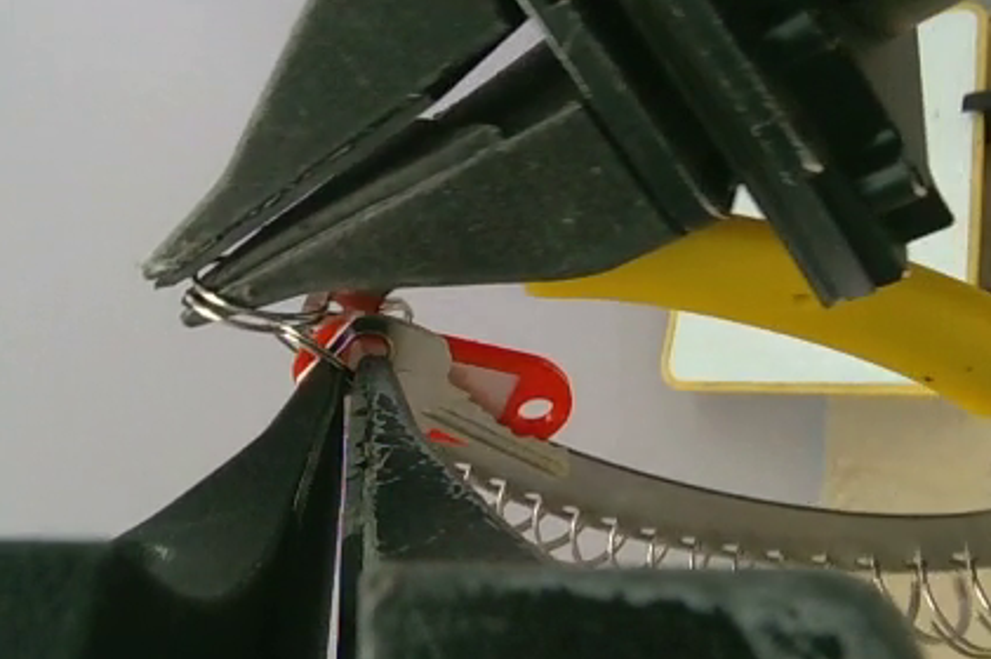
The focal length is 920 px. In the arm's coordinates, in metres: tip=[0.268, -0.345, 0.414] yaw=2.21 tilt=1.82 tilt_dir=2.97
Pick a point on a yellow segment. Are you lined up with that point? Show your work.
Yellow segment: at (935, 328)
Where the gripper would land if lowered straight down: (442, 413)
Error right in the picture: about 0.035 m
Error up in the picture: about -0.040 m, ignoring height (the point only appears above the landing spot because of the viewpoint)
Picture right, in the arm's axes = (cos(yaw), sin(yaw)) = (cos(2.21), sin(2.21)) = (-0.597, 0.803)
Picture up, in the arm's axes = (-sin(yaw), cos(yaw)) = (-0.803, -0.597)
Move = error right * picture right + error up * picture up = 0.035 * (-0.597, 0.803) + (-0.040) * (-0.803, -0.597) = (0.011, 0.052) m
Goal = tip + move = (0.268, -0.345) + (0.011, 0.052) = (0.279, -0.293) m
Length of the move = sqrt(0.011^2 + 0.052^2) = 0.053 m
Lined up (within 0.02 m)? 0.053 >= 0.02, so no
